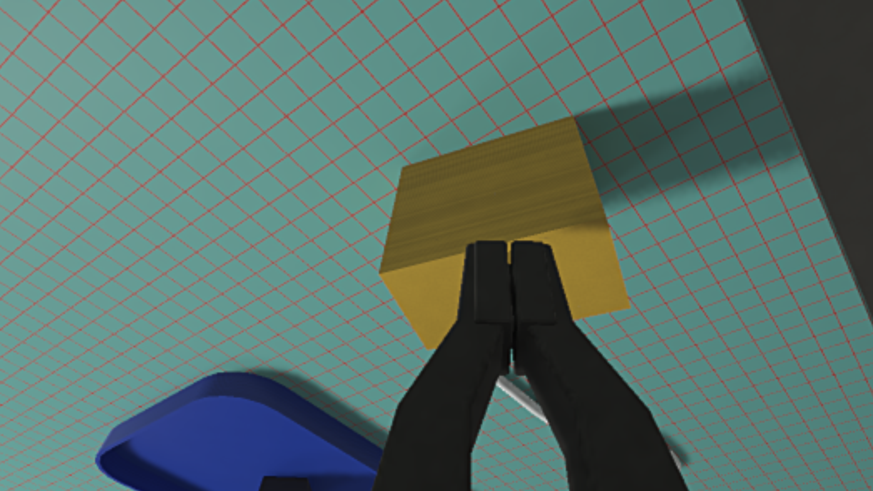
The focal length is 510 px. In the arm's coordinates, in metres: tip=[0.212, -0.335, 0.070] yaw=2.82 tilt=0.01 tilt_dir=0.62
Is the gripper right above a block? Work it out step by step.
Block: at (499, 204)
Where the gripper would land: (497, 119)
Offset right in the image ≈ -0.001 m
Offset up in the image ≈ -0.009 m
Image right, in the arm's axes = (cos(yaw), sin(yaw)) = (cos(2.82), sin(2.82)) = (-0.949, 0.316)
Image up, in the arm's axes = (-sin(yaw), cos(yaw)) = (-0.316, -0.949)
Move = offset right × image right + offset up × image up = -0.001 × (-0.949, 0.316) + (-0.009) × (-0.316, -0.949) = (0.004, 0.008) m
New position = tip + move = (0.212, -0.335) + (0.004, 0.008) = (0.216, -0.327) m
Length of the move = √(0.004² + 0.008²) = 0.009 m
Lined up (within 0.02 m)? 0.009 < 0.02, so yes
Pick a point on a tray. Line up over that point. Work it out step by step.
Tray: at (239, 450)
Where the gripper would land: (497, 119)
Offset right in the image ≈ -0.184 m
Offset up in the image ≈ -0.279 m
Image right, in the arm's axes = (cos(yaw), sin(yaw)) = (cos(2.82), sin(2.82)) = (-0.949, 0.316)
Image up, in the arm's axes = (-sin(yaw), cos(yaw)) = (-0.316, -0.949)
Move = offset right × image right + offset up × image up = -0.184 × (-0.949, 0.316) + (-0.279) × (-0.316, -0.949) = (0.263, 0.207) m
New position = tip + move = (0.212, -0.335) + (0.263, 0.207) = (0.475, -0.128) m
Length of the move = √(0.263² + 0.207²) = 0.335 m
Lined up already (within 0.02 m)? 0.335 ≥ 0.02, so no
